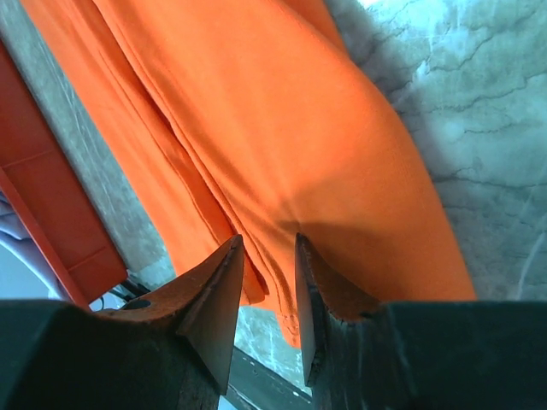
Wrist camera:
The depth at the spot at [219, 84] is 0.133 meters.
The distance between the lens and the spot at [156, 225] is 0.258 meters.
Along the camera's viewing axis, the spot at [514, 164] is 0.078 meters out.
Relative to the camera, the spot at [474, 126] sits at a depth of 0.081 meters.
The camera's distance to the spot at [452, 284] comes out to 0.104 meters.
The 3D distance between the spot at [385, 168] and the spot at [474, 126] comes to 0.025 meters.
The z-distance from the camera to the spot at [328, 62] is 0.093 meters.
